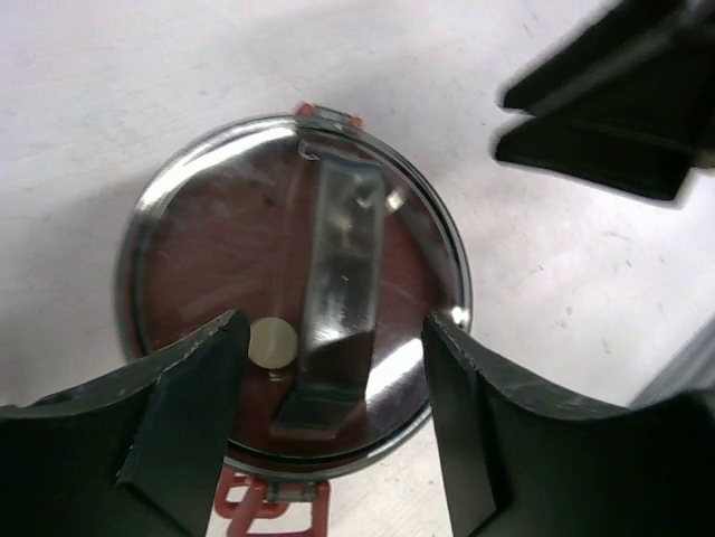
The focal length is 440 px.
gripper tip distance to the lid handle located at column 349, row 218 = 3.5 cm.
